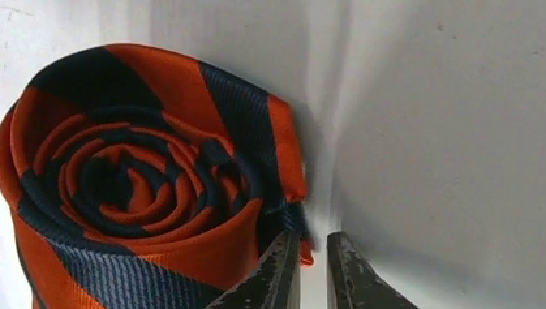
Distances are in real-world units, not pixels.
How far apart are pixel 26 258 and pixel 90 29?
0.116 metres

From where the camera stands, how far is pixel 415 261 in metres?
0.134

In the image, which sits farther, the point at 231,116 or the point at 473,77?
the point at 231,116

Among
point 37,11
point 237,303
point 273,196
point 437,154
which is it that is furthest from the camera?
point 37,11

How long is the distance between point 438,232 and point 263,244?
0.045m

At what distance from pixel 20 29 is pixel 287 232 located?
20.2cm

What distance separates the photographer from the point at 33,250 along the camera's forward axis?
133 mm

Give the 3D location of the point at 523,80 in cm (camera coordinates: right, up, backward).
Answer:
(4.8, 1.4, -10.4)

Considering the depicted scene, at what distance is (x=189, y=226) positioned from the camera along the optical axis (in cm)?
13.8

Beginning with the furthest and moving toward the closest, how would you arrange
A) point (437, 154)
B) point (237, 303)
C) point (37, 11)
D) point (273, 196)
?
1. point (37, 11)
2. point (273, 196)
3. point (437, 154)
4. point (237, 303)

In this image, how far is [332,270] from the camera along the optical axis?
0.124m

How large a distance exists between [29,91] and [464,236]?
11.9 centimetres

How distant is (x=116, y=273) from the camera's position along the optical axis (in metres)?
0.123

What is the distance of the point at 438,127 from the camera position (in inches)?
4.73

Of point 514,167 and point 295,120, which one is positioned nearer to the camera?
point 514,167

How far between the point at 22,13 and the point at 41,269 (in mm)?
177

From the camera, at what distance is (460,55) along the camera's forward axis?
0.367ft

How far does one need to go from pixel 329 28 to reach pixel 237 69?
0.125ft

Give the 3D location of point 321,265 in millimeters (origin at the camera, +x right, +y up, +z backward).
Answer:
(14, -32, -160)

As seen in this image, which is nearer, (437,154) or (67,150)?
(437,154)

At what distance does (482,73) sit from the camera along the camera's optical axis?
4.30 inches

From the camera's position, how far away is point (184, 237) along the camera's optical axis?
5.34 inches

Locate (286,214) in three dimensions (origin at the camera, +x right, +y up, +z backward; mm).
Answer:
(4, -16, -149)
